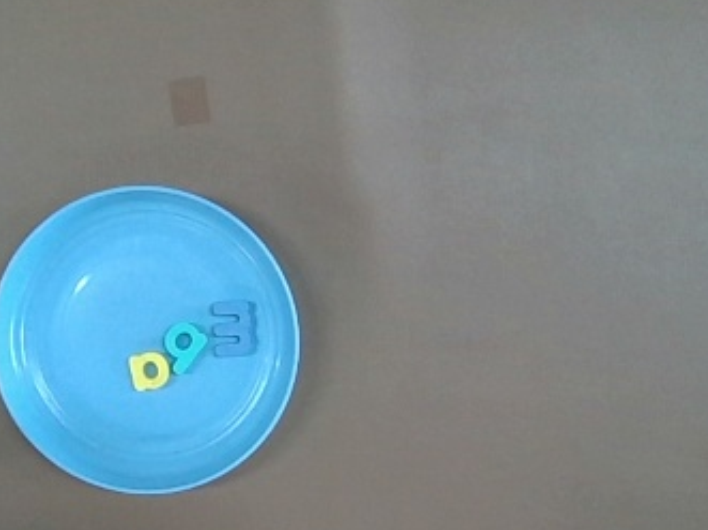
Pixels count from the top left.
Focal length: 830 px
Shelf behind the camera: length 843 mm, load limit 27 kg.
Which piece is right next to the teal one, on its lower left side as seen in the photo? The yellow letter-shaped piece is next to the teal one, on its lower left.
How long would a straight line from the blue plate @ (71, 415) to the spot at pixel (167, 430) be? 65 millimetres
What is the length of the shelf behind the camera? The shelf behind the camera is 843 mm long.
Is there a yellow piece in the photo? Yes, there is a small yellow letter-shaped piece.
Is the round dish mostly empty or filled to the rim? Mostly empty
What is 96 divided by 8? 96 divided by 8 is 12.
